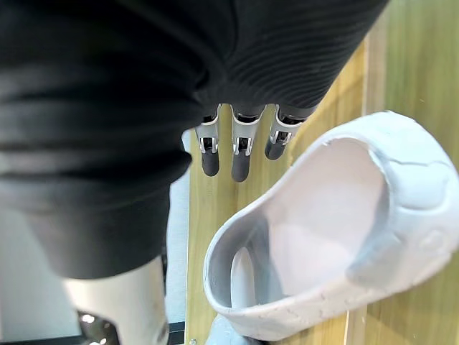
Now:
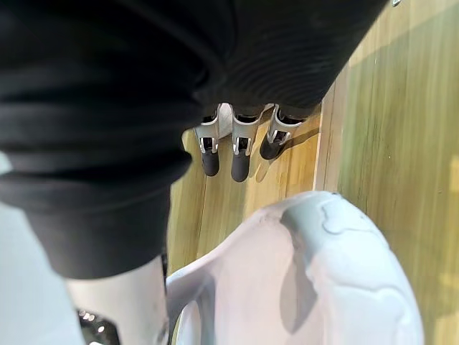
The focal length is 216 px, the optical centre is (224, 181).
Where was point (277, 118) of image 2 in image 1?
on the gripper
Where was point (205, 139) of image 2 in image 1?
on the gripper
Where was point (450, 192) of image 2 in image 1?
out of view
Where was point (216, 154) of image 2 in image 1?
on the gripper
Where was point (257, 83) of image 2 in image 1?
on the gripper
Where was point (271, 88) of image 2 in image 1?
on the gripper
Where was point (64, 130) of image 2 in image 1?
on the gripper
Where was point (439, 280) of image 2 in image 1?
out of view
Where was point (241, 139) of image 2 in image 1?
on the gripper
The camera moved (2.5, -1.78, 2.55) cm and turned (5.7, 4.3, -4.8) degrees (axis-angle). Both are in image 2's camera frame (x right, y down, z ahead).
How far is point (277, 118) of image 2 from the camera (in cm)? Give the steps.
In image 1: it moves with the camera, so can't triangulate
Depth by eye ≈ 11.7 cm
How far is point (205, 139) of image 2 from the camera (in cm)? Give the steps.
In image 1: it moves with the camera, so can't triangulate
Depth by eye ≈ 13.6 cm
